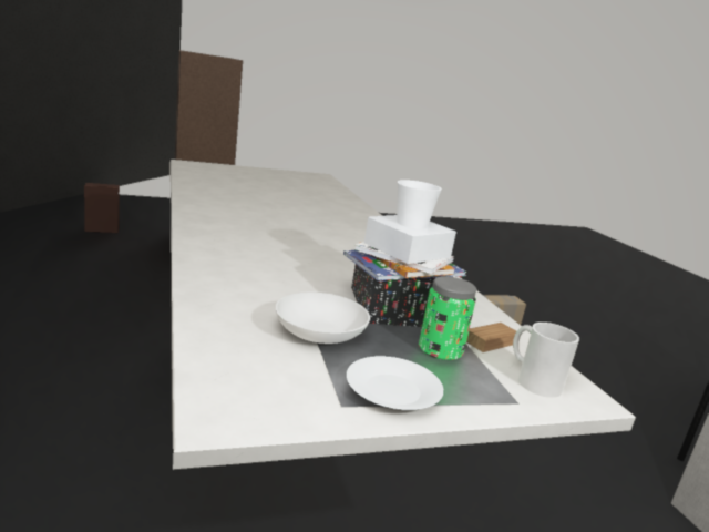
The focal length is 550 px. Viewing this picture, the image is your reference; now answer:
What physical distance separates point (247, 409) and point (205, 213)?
0.992 m

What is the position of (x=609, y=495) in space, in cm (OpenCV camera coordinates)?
(95.8, 86.2, 206.0)

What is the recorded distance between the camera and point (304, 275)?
49.78 inches

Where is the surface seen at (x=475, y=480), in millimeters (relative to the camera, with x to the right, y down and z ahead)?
(448, 792, 2031)

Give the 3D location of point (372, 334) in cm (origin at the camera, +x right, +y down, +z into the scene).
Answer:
(3.4, 12.7, 102.4)

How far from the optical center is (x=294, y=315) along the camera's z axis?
3.348ft

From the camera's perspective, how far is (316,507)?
70.53 inches

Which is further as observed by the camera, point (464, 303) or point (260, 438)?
point (464, 303)

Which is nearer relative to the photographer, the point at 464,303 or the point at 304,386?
the point at 304,386

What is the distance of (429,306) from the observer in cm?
96.0

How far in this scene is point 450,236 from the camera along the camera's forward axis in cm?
109.8

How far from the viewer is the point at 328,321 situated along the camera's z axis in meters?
1.035

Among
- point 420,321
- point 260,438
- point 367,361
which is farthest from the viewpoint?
point 420,321

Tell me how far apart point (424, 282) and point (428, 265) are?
33 mm

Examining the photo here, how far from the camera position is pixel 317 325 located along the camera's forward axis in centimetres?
101.5

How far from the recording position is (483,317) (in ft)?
3.888

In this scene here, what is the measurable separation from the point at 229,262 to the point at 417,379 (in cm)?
58.9

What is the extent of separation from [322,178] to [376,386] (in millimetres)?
1683

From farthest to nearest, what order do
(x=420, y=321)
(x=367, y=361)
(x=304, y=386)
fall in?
(x=420, y=321) > (x=367, y=361) > (x=304, y=386)

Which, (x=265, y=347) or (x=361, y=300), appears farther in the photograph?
(x=361, y=300)

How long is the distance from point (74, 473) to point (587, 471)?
187.9cm

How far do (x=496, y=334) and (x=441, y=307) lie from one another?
6.96 inches

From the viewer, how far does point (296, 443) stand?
0.701m
